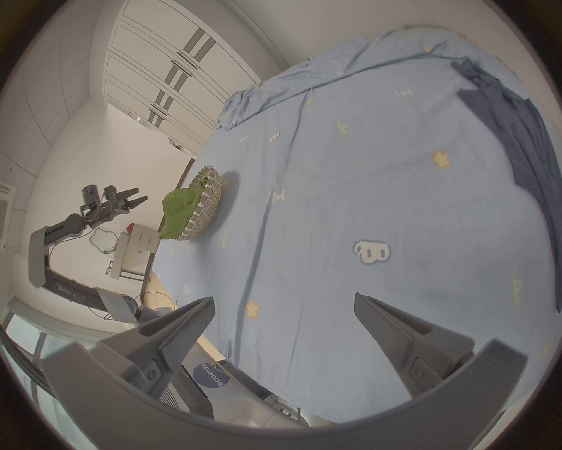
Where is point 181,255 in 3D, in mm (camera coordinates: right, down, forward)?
(-394, 120, 532)

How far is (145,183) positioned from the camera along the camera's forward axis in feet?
6.96

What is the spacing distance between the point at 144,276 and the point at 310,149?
3649 mm

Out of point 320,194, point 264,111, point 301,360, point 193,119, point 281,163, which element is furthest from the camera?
point 193,119

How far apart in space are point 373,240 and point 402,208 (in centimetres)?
6.7

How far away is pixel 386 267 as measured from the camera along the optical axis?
174mm

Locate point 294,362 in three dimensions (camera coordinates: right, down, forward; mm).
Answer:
(21, 215, 187)

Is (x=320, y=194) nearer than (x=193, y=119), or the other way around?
(x=320, y=194)

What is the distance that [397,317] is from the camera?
0.179ft

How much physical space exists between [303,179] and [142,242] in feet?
10.60

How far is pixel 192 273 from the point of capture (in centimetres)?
43.6

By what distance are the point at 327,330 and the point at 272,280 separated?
0.13 meters

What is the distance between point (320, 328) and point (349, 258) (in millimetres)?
112

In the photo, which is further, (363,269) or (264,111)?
(264,111)

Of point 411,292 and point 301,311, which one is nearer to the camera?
point 411,292

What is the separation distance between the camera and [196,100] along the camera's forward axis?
109.4cm

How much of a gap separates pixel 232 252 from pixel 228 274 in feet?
0.18

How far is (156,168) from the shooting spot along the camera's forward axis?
222.1 cm

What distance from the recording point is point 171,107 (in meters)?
1.16

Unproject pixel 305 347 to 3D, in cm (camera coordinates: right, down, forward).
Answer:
(3.8, 18.4, 19.0)

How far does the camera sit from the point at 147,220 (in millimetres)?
2285

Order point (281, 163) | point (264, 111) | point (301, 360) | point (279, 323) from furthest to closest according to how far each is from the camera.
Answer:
point (264, 111)
point (281, 163)
point (279, 323)
point (301, 360)

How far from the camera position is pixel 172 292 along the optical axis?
481 mm
